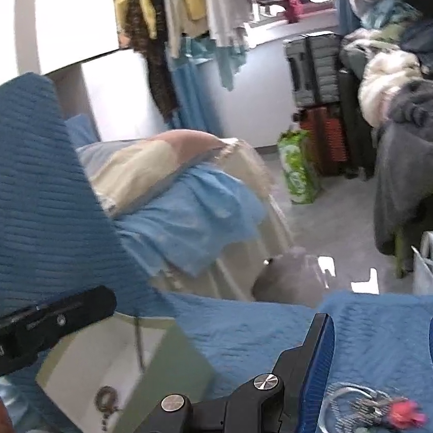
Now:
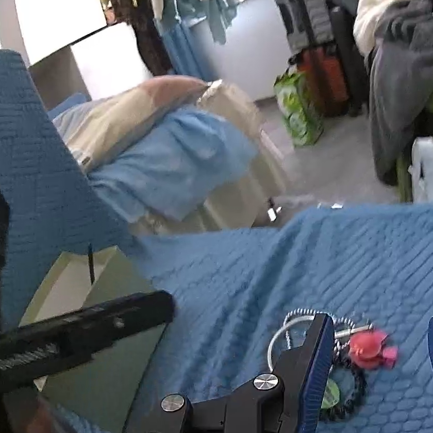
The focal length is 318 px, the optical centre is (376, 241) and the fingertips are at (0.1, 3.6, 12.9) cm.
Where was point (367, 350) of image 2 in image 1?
[402, 415]
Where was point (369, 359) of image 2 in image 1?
[404, 421]
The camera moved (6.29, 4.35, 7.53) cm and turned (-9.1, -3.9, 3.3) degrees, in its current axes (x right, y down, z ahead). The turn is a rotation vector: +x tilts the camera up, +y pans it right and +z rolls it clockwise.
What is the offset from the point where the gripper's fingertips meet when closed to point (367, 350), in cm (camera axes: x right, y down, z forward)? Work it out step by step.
Match in image 1: (402, 415)
Lens distortion: too large to triangulate
Depth by eye ~ 22.9 cm
Right of the camera ~ -0.7 cm
Down from the camera ~ 8.2 cm
Offset = (right, down, depth) - fingertips = (-0.7, 8.2, 22.9) - (0.1, 3.6, 12.9) = (-0.8, 4.6, 10.0) cm
Between the fingers? no
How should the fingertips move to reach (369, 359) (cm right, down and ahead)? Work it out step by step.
Match in image 1: (404, 421)
Lens distortion: too large to triangulate
Depth by eye ~ 22.8 cm
Right of the camera ~ -0.5 cm
Down from the camera ~ 8.8 cm
Offset = (right, down, depth) - fingertips = (-0.5, 8.8, 22.8) - (0.1, 3.6, 12.9) = (-0.6, 5.2, 9.9) cm
Between the fingers? no
